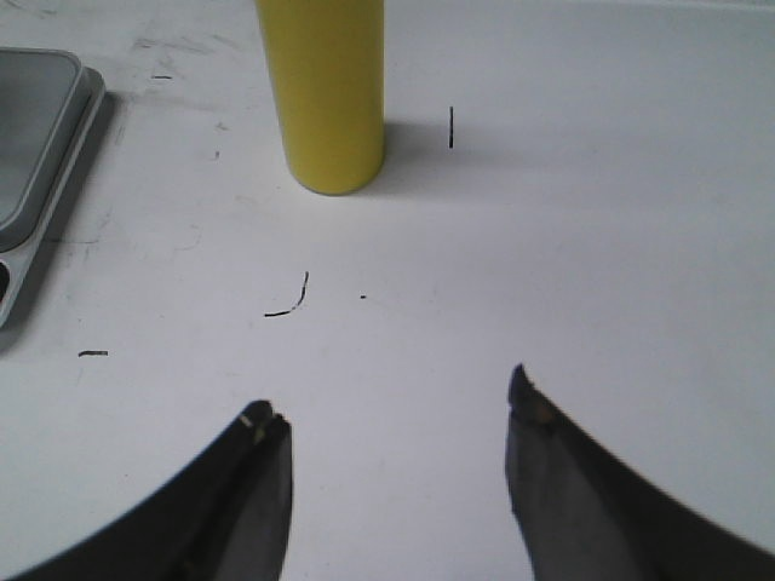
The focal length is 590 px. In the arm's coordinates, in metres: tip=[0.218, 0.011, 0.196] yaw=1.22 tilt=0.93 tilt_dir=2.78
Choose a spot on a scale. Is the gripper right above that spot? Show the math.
Scale: at (52, 96)
Going straight down, the gripper lands at: (396, 565)
Offset right in the image ≈ -0.205 m
Offset up in the image ≈ 0.258 m
Image right, in the arm's axes = (cos(yaw), sin(yaw)) = (cos(1.22), sin(1.22)) = (0.344, 0.939)
Image up, in the arm's axes = (-sin(yaw), cos(yaw)) = (-0.939, 0.344)
Move = offset right × image right + offset up × image up = -0.205 × (0.344, 0.939) + 0.258 × (-0.939, 0.344) = (-0.313, -0.104) m
Goal = tip + move = (0.218, 0.011) + (-0.313, -0.104) = (-0.095, -0.093) m
Distance to move = √((-0.313)² + (-0.104)²) = 0.330 m
Lined up (within 0.02 m)? 0.330 ≥ 0.02, so no
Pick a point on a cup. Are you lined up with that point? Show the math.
Cup: at (323, 45)
Going straight down, the gripper lands at: (396, 565)
Offset right in the image ≈ -0.030 m
Offset up in the image ≈ 0.204 m
Image right, in the arm's axes = (cos(yaw), sin(yaw)) = (cos(1.22), sin(1.22)) = (0.344, 0.939)
Image up, in the arm's axes = (-sin(yaw), cos(yaw)) = (-0.939, 0.344)
Move = offset right × image right + offset up × image up = -0.030 × (0.344, 0.939) + 0.204 × (-0.939, 0.344) = (-0.202, 0.042) m
Goal = tip + move = (0.218, 0.011) + (-0.202, 0.042) = (0.016, 0.053) m
Distance to move = √((-0.202)² + 0.042²) = 0.206 m
Lined up (within 0.02 m)? 0.206 ≥ 0.02, so no
